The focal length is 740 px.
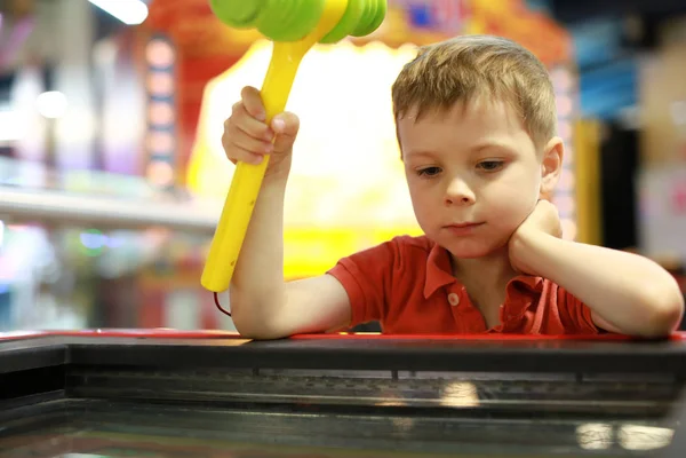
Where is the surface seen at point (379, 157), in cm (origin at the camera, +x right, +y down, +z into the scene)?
(17, -33, 341)

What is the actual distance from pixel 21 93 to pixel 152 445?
11.9 ft

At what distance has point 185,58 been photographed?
3658 millimetres

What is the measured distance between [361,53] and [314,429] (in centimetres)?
303

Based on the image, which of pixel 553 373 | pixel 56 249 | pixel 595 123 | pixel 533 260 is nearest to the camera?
pixel 553 373

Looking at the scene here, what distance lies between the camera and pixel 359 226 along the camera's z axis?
3365 millimetres

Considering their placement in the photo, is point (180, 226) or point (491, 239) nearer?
point (491, 239)

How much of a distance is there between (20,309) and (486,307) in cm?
243

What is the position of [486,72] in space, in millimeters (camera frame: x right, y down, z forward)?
(158, -172, 815)

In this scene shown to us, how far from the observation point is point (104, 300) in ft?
10.8

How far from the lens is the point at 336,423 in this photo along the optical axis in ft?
2.00

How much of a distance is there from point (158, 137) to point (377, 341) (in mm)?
3098

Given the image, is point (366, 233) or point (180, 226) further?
point (366, 233)

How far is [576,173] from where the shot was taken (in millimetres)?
3943

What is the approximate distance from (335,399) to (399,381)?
6 cm

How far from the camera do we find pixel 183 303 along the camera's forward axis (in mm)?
3482

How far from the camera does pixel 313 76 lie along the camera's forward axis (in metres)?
3.47

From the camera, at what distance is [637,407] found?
0.56 m

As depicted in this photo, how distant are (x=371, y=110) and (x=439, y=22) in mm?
576

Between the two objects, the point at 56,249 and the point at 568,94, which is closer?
the point at 56,249

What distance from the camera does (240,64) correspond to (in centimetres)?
360

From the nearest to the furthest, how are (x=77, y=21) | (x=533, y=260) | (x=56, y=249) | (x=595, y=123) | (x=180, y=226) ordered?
1. (x=533, y=260)
2. (x=180, y=226)
3. (x=56, y=249)
4. (x=77, y=21)
5. (x=595, y=123)

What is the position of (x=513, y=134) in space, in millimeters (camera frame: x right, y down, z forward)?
(185, -102, 801)
